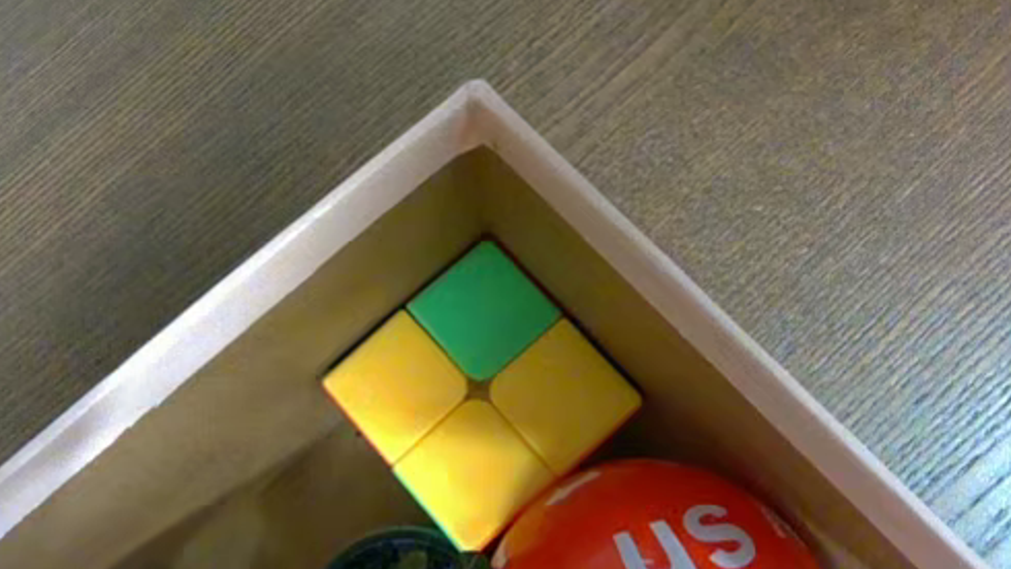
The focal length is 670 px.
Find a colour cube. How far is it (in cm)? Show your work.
Location: (477, 388)
Endpoints: (395, 469), (565, 319)
Span in the image = sqrt((565 - 395)^2 + (469 - 319)^2) = 227 px
Actual span ≈ 4.8 cm
Depth = focal length * actual span / span in the image = 670 * 4.8 / 227 = 14.2 cm
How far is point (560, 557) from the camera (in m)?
0.108
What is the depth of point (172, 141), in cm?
22.8
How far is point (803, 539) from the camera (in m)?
0.120
